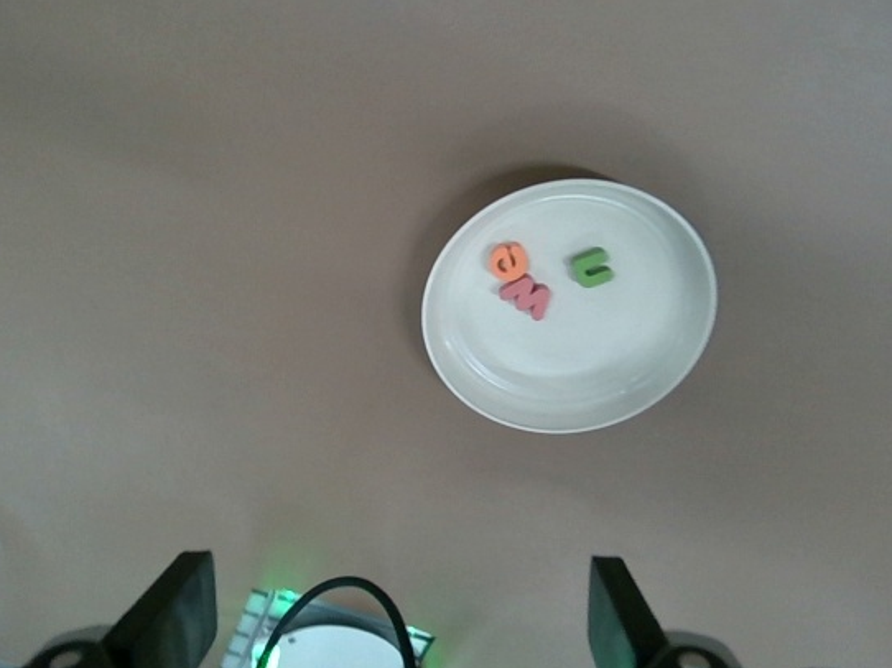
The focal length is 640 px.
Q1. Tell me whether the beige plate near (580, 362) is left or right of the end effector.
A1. Right

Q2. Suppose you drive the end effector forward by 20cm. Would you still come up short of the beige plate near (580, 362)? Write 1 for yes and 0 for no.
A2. 1

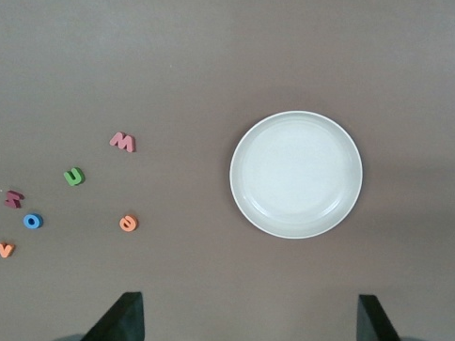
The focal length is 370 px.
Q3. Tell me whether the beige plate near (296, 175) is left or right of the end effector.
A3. Right

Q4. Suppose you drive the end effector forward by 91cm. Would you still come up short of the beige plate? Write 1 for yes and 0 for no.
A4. 0

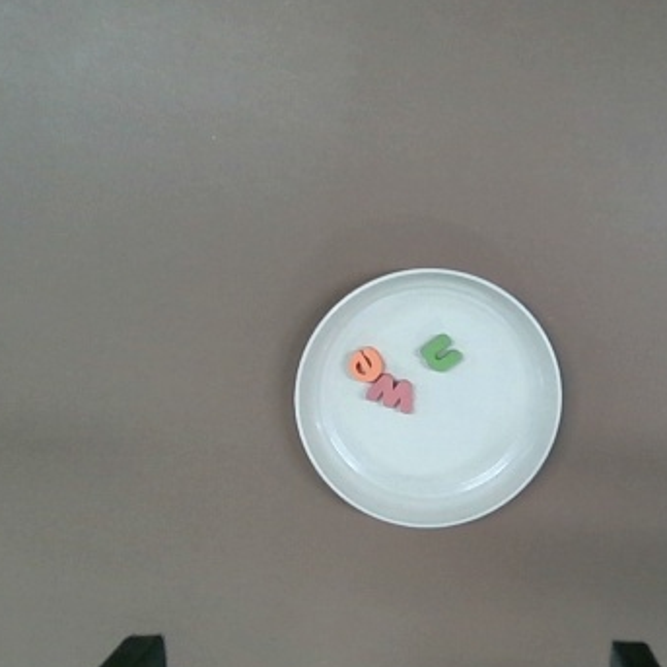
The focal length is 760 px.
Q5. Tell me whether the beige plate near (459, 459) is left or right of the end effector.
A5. Right

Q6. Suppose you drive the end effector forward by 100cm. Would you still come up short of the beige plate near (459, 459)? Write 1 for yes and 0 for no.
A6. 0

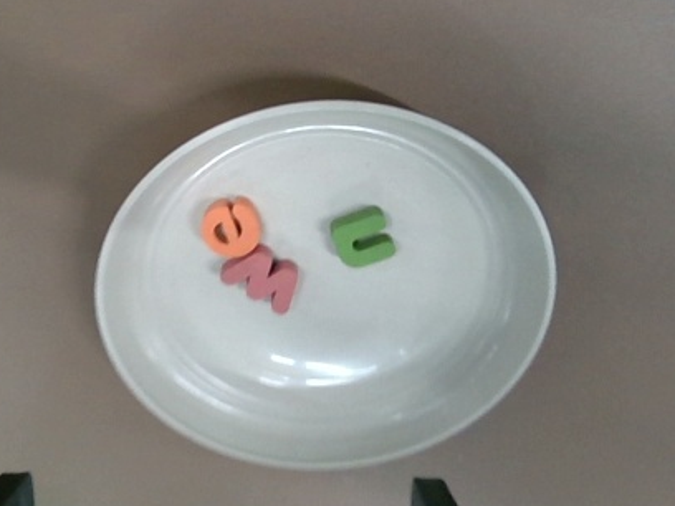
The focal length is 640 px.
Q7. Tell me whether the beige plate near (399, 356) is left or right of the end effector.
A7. Right

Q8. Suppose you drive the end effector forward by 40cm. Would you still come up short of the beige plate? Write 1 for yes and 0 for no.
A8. 0

